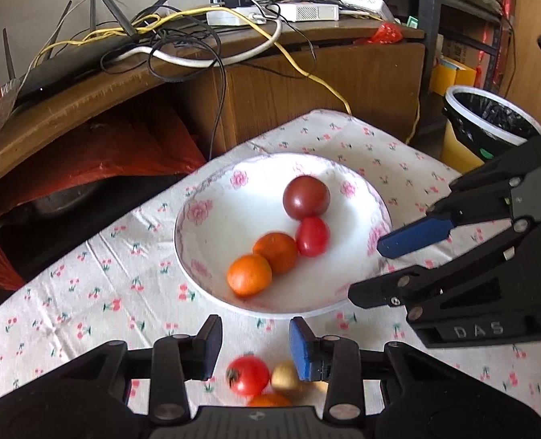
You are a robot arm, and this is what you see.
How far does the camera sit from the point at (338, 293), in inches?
I'd estimate 7.8 in.
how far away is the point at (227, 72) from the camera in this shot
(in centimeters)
31.0 cm from the camera.
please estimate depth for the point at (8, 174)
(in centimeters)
The point at (8, 174) sits about 28.7 cm away.
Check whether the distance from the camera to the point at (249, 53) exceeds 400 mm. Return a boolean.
false
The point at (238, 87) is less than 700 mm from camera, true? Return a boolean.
true
